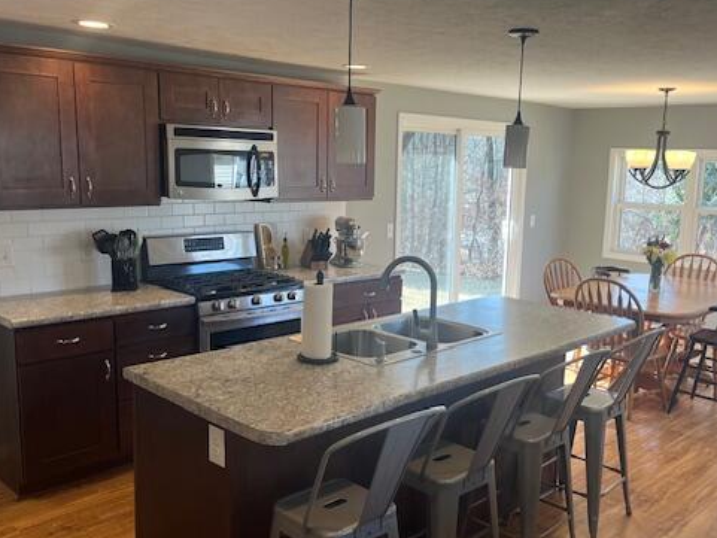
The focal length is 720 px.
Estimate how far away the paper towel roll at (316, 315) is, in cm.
263.9
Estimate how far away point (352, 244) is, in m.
5.26
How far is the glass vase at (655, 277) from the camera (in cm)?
545.7
